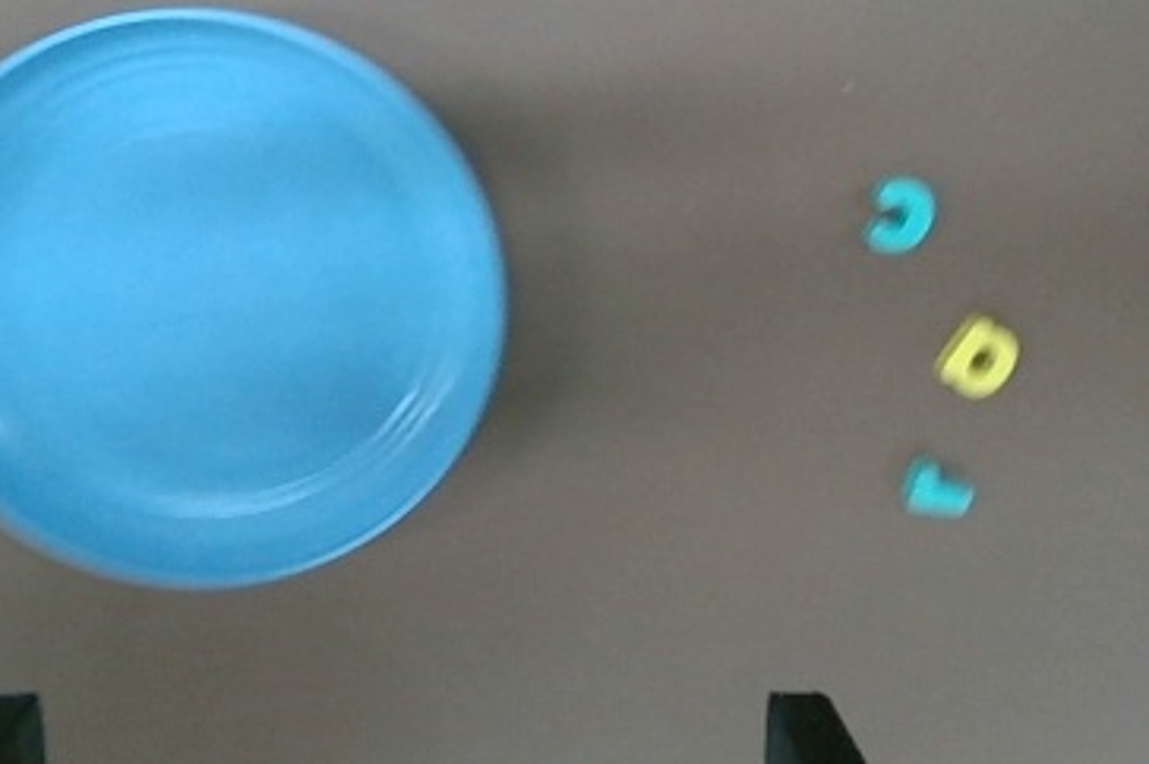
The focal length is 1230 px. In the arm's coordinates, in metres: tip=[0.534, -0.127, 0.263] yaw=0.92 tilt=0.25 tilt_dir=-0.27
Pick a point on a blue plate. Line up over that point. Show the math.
Blue plate: pixel (194, 273)
Spot straight below the gripper: (379, 199)
Gap right in the image ~ -0.064 m
Gap up in the image ~ -0.023 m
Image right, in the arm's axes = (cos(yaw), sin(yaw)) = (cos(0.92), sin(0.92)) = (0.606, 0.796)
Image up, in the arm's axes = (-sin(yaw), cos(yaw)) = (-0.796, 0.606)
Move = gap right * image right + gap up * image up = -0.064 * (0.606, 0.796) + (-0.023) * (-0.796, 0.606) = (-0.020, -0.065) m
Goal = tip + move = (0.534, -0.127) + (-0.020, -0.065) = (0.514, -0.192) m
Length of the move = sqrt((-0.020)**2 + (-0.065)**2) = 0.068 m
Lined up to begin with (within 0.02 m)? 0.068 >= 0.02, so no
